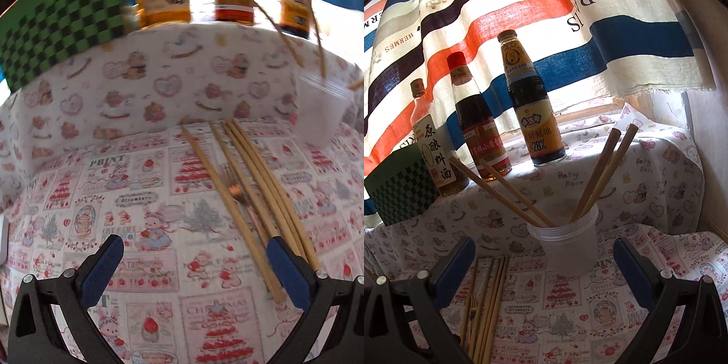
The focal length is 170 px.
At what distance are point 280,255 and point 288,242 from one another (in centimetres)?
4.6

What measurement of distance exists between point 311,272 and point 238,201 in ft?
0.328

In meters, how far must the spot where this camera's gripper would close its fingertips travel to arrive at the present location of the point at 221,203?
0.041

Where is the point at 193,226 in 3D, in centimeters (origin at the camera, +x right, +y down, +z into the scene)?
(0.9, 3.7, 14.2)

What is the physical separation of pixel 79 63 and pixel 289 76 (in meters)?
0.291

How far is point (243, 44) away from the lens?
154 millimetres

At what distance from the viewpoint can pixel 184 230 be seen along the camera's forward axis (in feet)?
0.461

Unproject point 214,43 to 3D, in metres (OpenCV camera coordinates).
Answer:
(0.035, -0.167, 0.155)

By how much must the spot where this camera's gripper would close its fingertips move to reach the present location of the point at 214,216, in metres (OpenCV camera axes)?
(0.020, -0.008, 0.017)

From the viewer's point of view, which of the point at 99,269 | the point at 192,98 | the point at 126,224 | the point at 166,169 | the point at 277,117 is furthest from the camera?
the point at 277,117

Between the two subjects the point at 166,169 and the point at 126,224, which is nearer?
the point at 126,224

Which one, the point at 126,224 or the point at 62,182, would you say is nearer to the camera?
the point at 126,224

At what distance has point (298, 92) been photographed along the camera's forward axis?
6.67 inches

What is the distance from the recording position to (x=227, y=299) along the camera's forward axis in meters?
0.099

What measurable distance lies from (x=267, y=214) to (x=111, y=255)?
126 mm

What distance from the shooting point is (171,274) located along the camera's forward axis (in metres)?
0.117

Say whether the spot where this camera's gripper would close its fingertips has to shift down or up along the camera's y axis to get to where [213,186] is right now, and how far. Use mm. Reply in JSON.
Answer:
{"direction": "up", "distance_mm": 35}

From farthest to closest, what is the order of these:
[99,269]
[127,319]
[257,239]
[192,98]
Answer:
[192,98] > [257,239] > [127,319] > [99,269]

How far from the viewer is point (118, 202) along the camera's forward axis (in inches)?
6.56

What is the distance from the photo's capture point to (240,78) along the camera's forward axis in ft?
0.638

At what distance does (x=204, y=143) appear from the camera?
0.210 meters

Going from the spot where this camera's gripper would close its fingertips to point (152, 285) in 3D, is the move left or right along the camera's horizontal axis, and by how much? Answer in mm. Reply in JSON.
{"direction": "left", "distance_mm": 33}

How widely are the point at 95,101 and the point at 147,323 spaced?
24.8 centimetres

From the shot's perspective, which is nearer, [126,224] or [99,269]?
[99,269]

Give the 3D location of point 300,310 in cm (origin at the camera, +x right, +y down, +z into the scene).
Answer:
(8.9, 9.8, 8.0)

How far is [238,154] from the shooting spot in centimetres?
19.3

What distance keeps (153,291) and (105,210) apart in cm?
9.3
